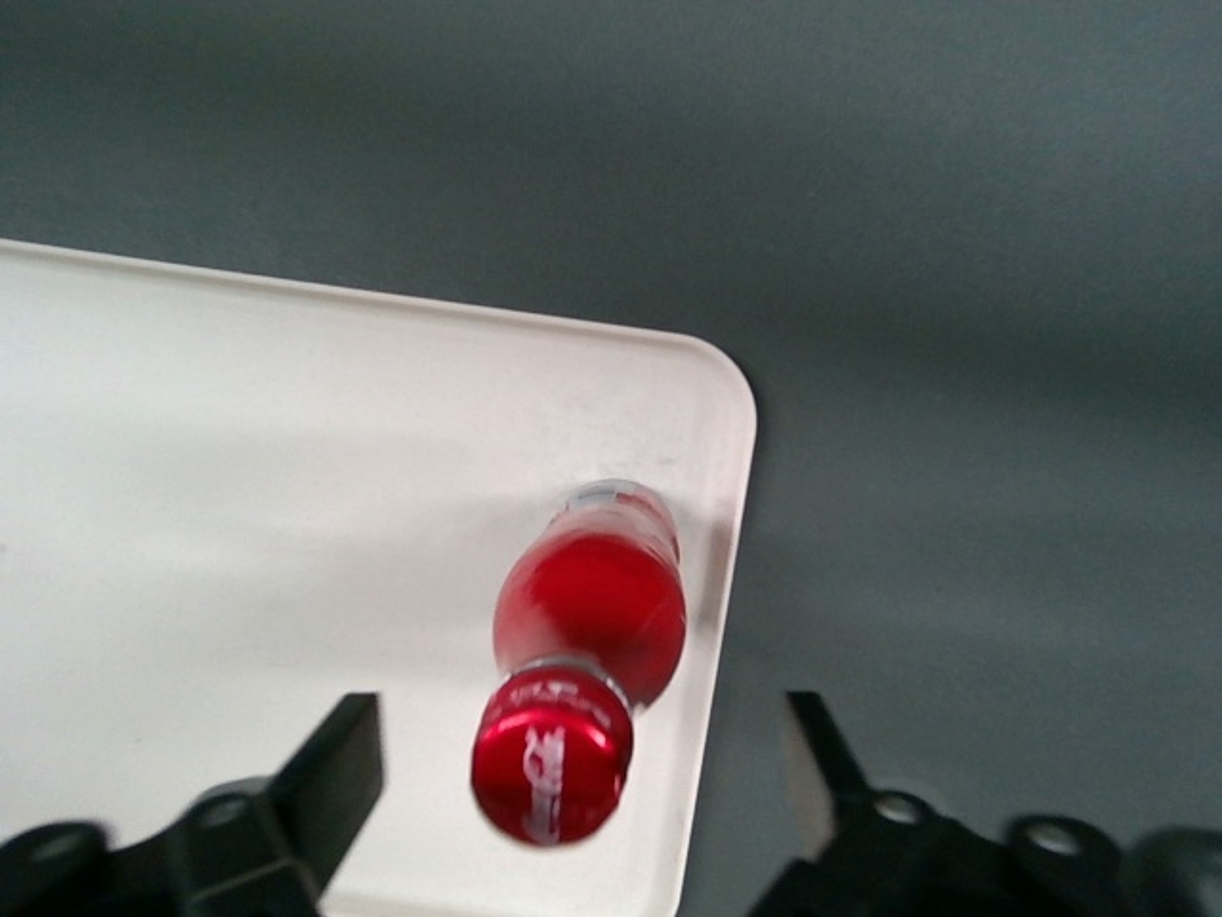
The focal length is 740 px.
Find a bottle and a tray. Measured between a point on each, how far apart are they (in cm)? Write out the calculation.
Bottle: at (592, 619), depth ≈ 16.8 cm
Tray: at (277, 488), depth ≈ 30.8 cm
Gap in the image plane ≈ 14.0 cm
Depth gap = 30.8 − 16.8 = 14.0 cm
Distance = √(gap in the image plane² + depth gap²) = √(14.0² + 14.0²) = 19.8 cm
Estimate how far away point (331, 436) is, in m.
0.306
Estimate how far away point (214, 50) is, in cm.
29.3
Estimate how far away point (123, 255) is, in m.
0.301
